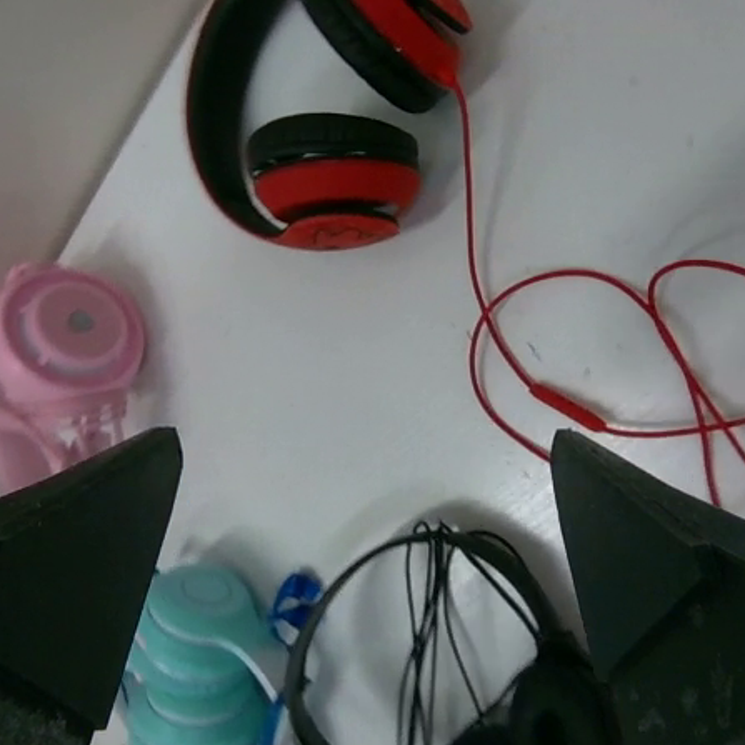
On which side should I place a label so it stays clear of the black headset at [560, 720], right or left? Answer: left
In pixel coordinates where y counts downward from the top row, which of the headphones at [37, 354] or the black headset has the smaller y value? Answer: the headphones
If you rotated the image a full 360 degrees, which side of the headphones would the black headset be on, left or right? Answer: right
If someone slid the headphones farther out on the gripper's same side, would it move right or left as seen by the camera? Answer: left
